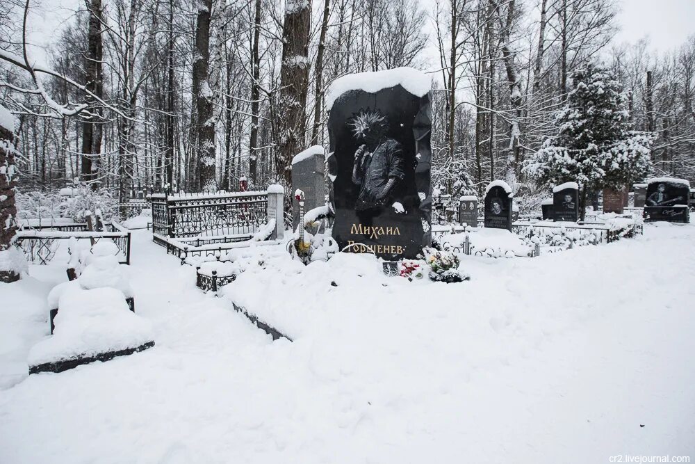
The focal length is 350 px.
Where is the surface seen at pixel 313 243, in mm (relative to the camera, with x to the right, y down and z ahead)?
(-637, 206, 6406)

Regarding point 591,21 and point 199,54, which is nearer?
point 199,54

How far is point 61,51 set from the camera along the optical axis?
12.4 metres

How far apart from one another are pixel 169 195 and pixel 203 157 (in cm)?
210

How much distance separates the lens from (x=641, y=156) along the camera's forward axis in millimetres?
15391

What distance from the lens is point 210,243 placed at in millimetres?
10625

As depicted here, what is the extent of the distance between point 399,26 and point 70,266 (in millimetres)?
22838

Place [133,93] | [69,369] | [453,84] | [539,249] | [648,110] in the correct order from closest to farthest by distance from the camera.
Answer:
[69,369] → [539,249] → [133,93] → [453,84] → [648,110]

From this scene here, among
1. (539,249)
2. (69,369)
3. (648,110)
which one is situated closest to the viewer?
(69,369)

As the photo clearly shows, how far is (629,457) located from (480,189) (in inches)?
818

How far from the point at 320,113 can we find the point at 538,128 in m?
13.4

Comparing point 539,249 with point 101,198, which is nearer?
point 539,249

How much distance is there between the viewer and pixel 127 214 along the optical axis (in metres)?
18.9

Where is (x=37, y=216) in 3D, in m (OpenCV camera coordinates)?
(-12.21, -0.60, 13.62)

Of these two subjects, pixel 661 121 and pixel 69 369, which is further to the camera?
pixel 661 121

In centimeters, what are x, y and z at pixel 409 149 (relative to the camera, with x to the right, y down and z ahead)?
(108, -144, 606)

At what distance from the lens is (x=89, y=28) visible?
13148 mm

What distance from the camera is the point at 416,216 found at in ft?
19.9

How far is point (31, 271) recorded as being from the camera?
6992 millimetres

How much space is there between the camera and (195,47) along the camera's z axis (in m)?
13.2

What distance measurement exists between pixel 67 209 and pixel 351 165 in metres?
12.5

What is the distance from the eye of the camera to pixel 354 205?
6418 mm

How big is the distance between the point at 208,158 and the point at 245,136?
79.2 ft
